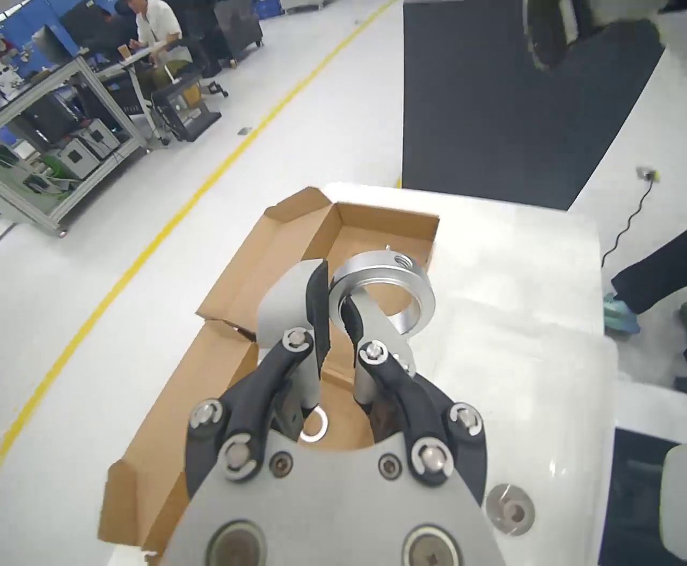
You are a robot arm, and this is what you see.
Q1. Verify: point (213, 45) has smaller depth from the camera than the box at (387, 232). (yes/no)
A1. No.

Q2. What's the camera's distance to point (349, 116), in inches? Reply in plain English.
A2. From the lens, point (349, 116) is about 87.8 inches away.

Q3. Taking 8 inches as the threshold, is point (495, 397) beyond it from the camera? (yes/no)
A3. Yes.

